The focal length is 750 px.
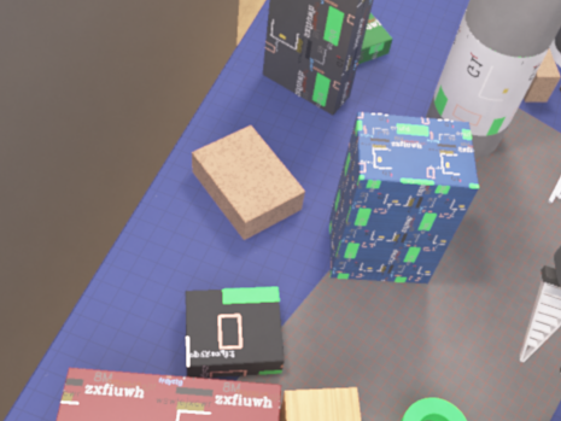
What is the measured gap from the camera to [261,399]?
58.4cm

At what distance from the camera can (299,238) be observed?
0.738 meters

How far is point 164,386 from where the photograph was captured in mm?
584

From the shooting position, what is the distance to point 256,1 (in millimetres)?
2022

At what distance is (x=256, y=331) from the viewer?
645mm

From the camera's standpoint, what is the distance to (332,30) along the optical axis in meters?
0.740

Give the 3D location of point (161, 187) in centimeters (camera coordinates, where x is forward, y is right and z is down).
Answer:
(75.7, -11.9, -2.3)

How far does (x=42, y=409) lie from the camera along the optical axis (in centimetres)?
62.7

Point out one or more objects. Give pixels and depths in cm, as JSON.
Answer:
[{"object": "box", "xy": [247, 181], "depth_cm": 72.9}]

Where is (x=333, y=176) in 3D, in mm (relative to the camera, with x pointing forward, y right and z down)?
(784, 56, -35)

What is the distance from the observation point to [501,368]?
2.219ft
